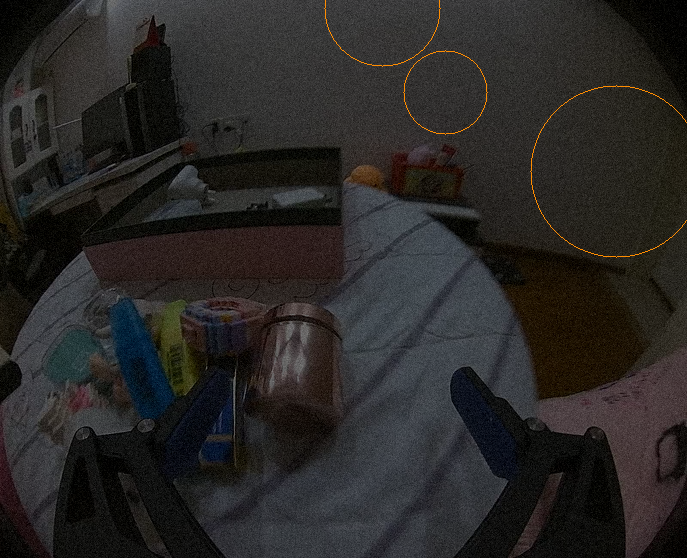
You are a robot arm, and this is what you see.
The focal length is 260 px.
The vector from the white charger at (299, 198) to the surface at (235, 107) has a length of 124.1 centimeters.
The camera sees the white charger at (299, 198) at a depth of 26.4 centimeters.
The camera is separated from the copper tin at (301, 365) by 10.9 centimeters.
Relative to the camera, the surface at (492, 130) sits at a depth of 104.3 centimeters.
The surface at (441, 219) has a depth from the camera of 104.6 centimeters.
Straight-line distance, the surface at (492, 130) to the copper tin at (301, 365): 155.7 centimeters.
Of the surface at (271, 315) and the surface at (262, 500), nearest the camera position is the surface at (262, 500).
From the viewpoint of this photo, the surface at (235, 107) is 103.1 centimeters away.
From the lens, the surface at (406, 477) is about 9.8 centimeters away.
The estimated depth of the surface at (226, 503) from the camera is 8.6 centimeters.
